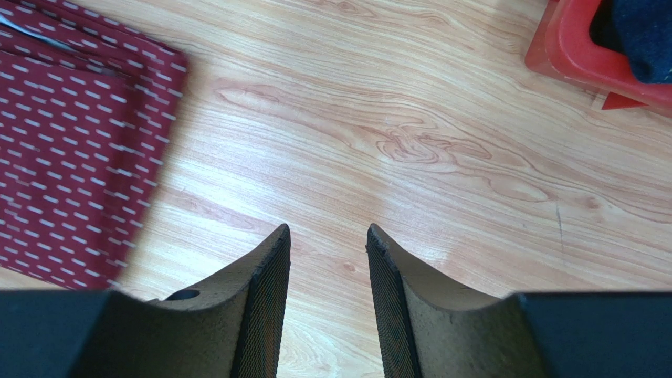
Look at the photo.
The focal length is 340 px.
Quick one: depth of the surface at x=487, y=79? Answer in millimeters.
237 mm

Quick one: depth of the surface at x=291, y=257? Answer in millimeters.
269 mm

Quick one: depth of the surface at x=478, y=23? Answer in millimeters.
232 mm

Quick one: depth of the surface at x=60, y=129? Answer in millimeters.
257 mm

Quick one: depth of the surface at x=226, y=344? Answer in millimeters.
58 mm

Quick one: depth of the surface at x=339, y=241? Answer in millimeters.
264 mm

